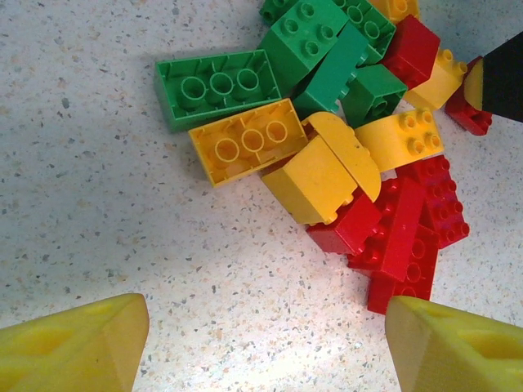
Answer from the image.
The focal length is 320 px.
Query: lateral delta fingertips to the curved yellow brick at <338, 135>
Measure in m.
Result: Maybe 0.041 meters to the right.
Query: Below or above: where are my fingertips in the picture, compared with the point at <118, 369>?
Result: The fingertips appear above the point at <118, 369> in the picture.
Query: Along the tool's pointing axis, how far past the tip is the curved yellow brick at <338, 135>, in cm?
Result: 11.3 centimeters along the approach axis.
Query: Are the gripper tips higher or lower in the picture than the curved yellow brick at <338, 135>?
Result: The gripper tips are lower in the picture.
